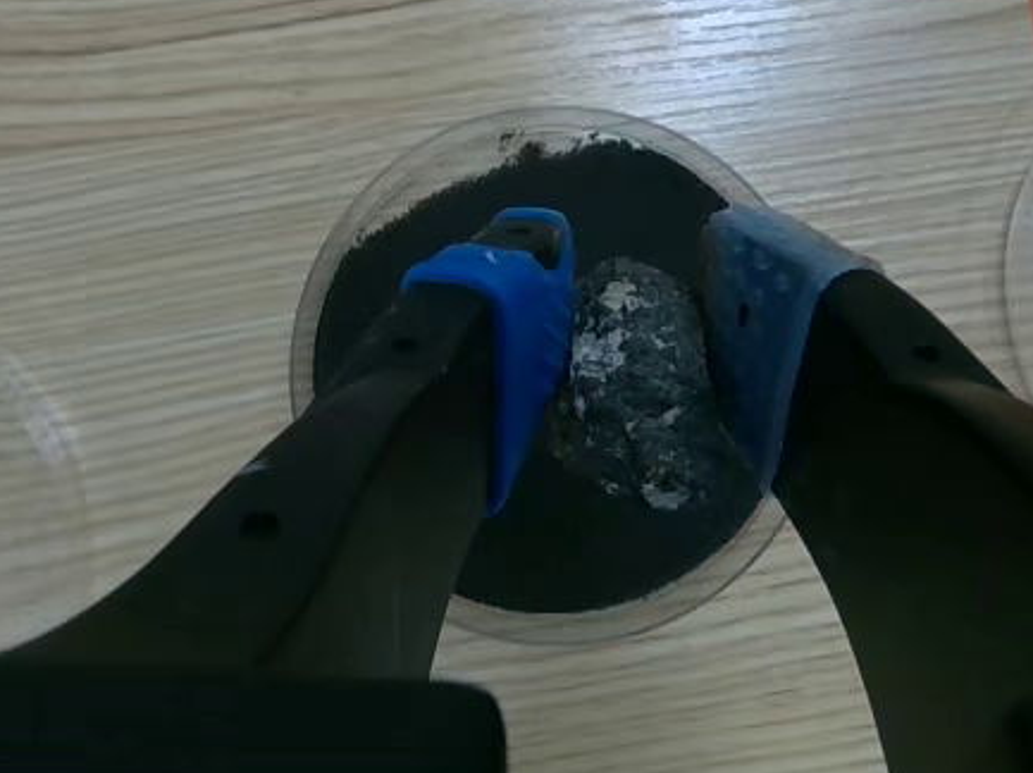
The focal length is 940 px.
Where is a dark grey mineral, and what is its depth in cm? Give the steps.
Location: (638, 387)
Endpoints: (591, 273), (664, 512)
Apparent size = sqrt((664 - 591)^2 + (512 - 273)^2) = 250 px
Actual size: about 3.8 cm
Distance from the camera = focal length * actual size / apparent size = 940 * 3.8 / 250 = 14.3 cm
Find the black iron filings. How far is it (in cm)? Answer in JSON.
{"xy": [604, 192], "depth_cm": 17.3}
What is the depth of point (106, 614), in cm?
7.0
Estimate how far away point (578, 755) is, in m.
0.17
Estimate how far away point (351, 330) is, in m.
0.17
